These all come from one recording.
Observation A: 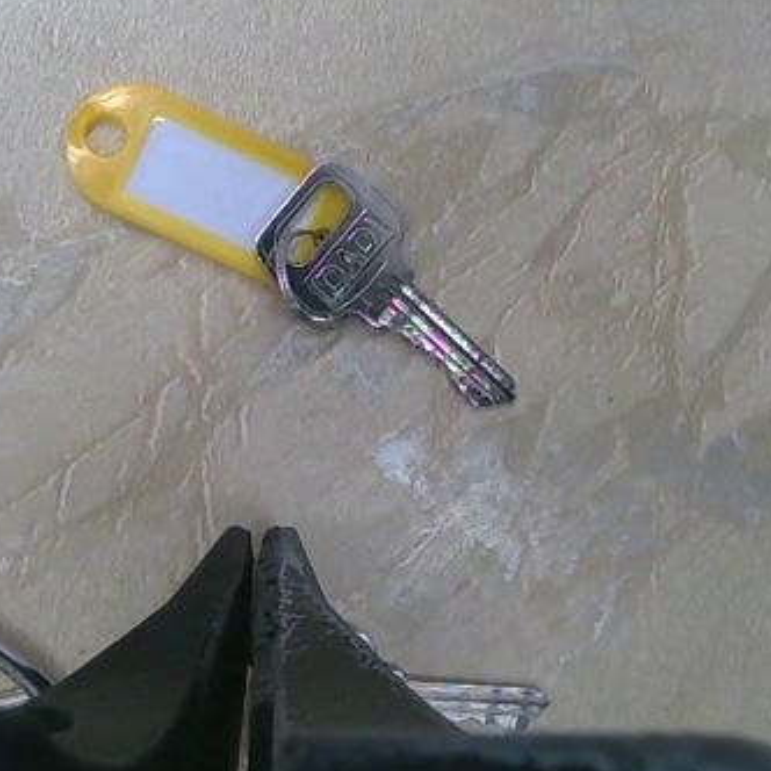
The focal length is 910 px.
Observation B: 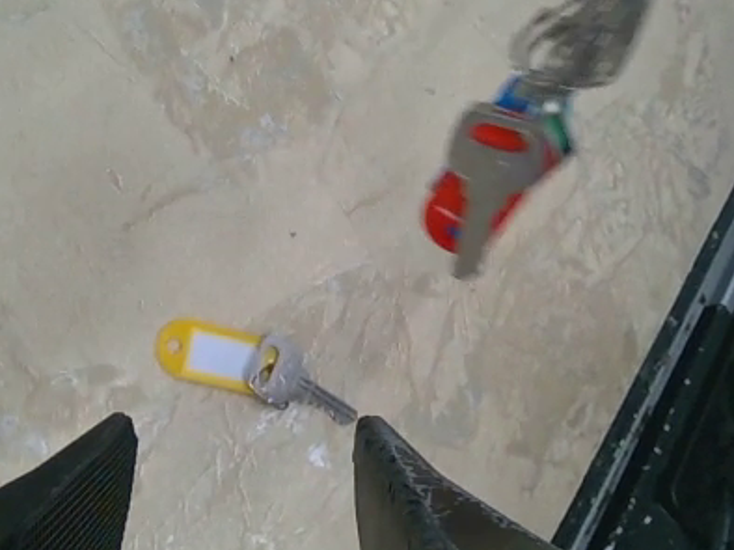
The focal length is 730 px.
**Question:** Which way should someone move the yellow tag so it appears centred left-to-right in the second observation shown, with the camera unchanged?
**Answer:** right

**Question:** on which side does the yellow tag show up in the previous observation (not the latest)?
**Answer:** left

